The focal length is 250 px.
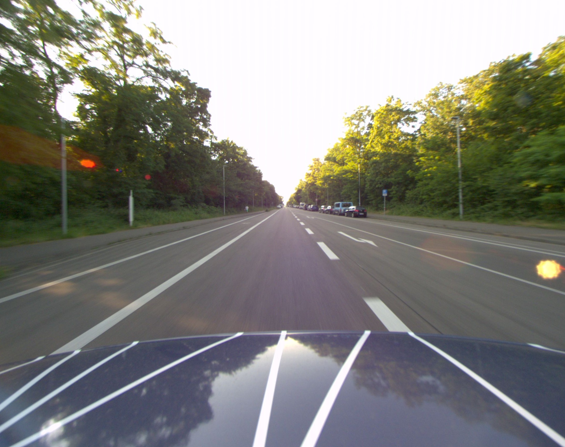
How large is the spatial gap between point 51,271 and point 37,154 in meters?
4.58

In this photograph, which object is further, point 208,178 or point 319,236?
point 208,178

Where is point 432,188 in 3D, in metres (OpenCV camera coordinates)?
(15.26, -3.59, 24.81)

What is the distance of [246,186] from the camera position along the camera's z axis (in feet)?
162

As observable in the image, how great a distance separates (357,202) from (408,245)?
3748 centimetres

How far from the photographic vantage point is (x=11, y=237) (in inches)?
477

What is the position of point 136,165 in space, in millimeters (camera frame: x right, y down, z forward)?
(-19733, -7860, 33117)

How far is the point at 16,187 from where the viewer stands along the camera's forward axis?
10698 millimetres

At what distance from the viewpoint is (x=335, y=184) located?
62771 millimetres

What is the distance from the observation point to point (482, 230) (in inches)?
585

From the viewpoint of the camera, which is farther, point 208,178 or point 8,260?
point 208,178

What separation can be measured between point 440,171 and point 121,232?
26.3 metres

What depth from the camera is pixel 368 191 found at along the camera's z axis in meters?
45.6

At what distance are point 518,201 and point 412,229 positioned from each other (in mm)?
7911

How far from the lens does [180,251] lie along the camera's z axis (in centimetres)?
1001

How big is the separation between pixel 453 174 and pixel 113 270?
23.9 meters

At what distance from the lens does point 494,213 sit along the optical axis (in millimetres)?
17966

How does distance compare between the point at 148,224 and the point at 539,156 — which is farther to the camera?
the point at 148,224

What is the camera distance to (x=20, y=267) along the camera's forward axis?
25.3 feet

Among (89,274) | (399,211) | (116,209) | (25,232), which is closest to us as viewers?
(89,274)

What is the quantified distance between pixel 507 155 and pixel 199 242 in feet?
76.0

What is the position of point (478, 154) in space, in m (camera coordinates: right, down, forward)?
(17.77, -6.29, 21.84)

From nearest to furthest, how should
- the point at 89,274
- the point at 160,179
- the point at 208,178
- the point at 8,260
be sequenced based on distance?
the point at 89,274
the point at 8,260
the point at 160,179
the point at 208,178
